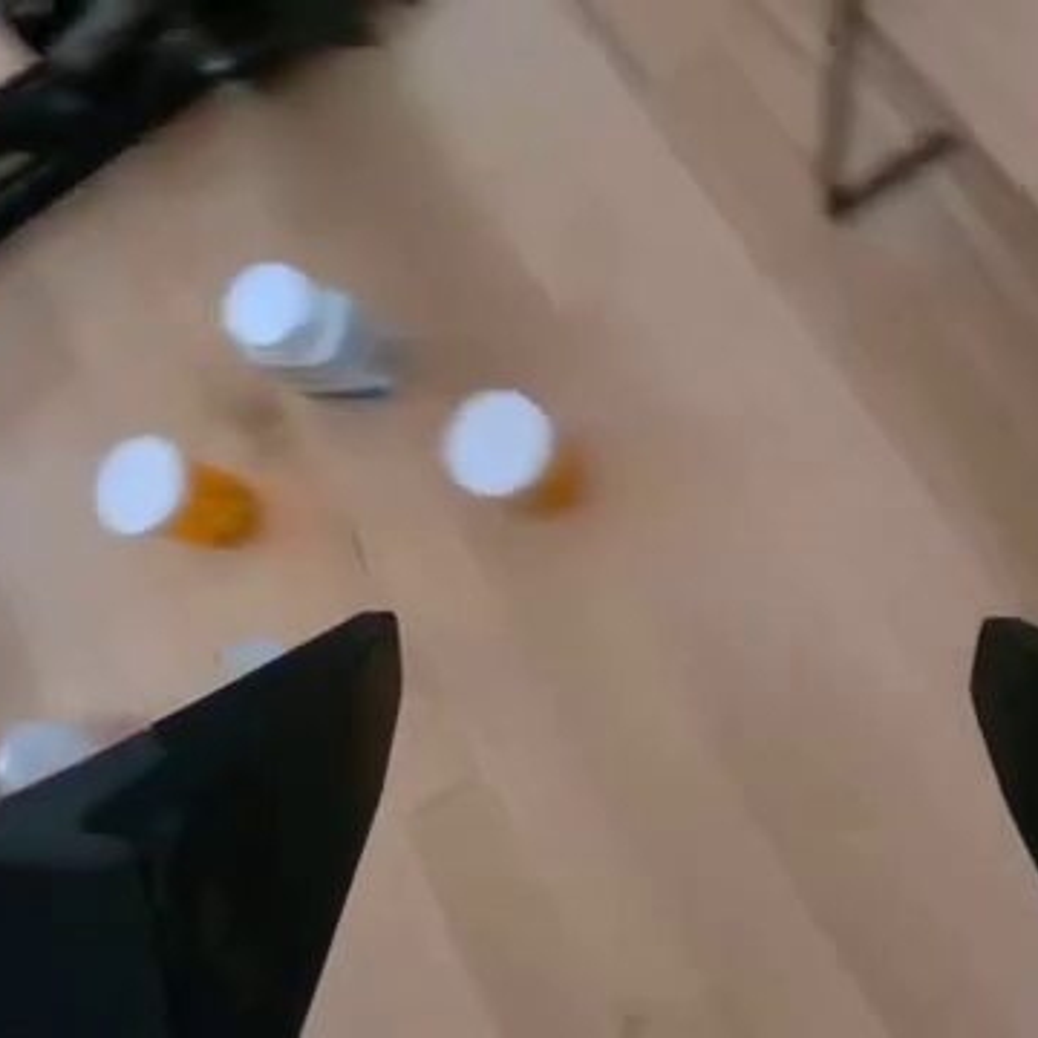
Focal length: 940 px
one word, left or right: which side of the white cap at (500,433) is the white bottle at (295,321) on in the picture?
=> left
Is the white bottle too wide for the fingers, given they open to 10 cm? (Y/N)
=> N
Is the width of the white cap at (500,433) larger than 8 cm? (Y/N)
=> N
